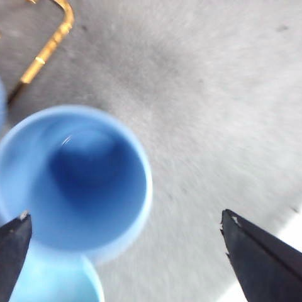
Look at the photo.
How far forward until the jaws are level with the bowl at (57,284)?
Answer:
97 mm
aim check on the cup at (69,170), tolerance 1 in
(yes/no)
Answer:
no
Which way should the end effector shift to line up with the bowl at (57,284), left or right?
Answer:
left
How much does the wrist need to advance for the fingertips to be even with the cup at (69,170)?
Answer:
124 mm
